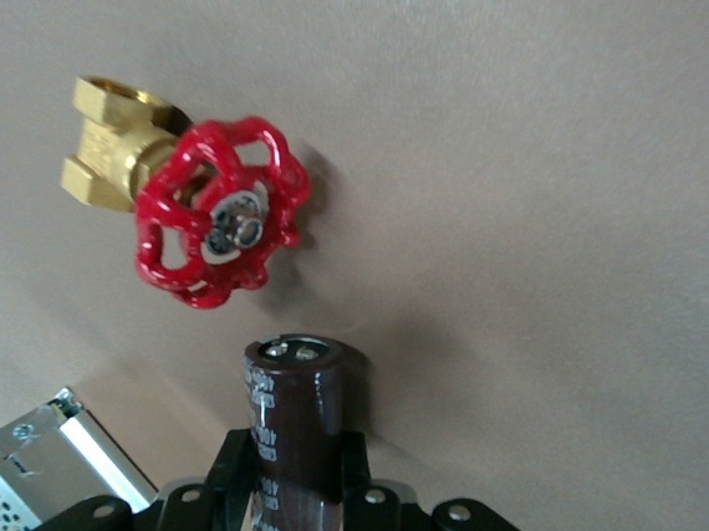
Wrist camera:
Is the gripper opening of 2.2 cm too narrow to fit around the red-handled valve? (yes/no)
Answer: Yes.
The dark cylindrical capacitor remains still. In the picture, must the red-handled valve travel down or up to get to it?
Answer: Down.
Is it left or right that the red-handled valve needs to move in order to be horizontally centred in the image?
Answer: Right.
